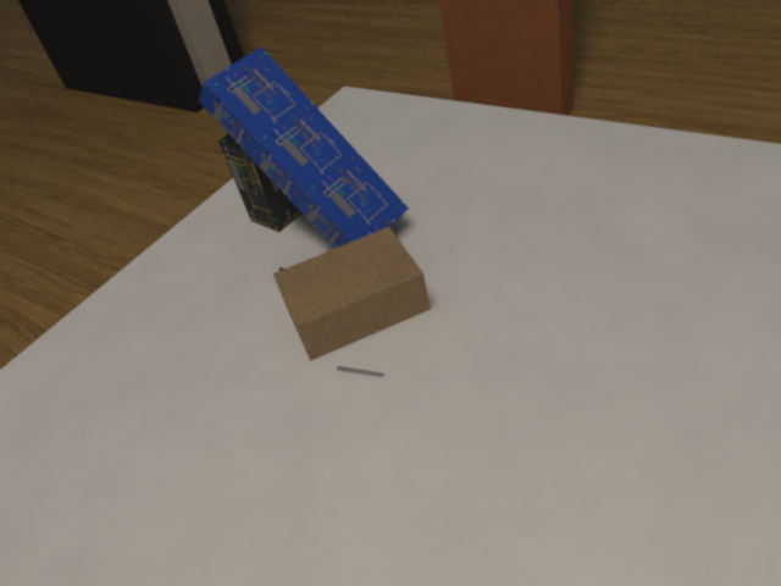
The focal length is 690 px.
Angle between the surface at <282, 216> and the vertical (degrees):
0°
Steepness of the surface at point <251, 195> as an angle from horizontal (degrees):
90°
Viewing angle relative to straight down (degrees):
48°
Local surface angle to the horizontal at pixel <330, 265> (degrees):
0°
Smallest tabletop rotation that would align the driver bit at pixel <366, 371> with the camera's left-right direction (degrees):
20°
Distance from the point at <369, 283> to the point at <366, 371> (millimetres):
68 mm
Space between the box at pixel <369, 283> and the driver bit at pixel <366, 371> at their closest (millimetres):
18 mm
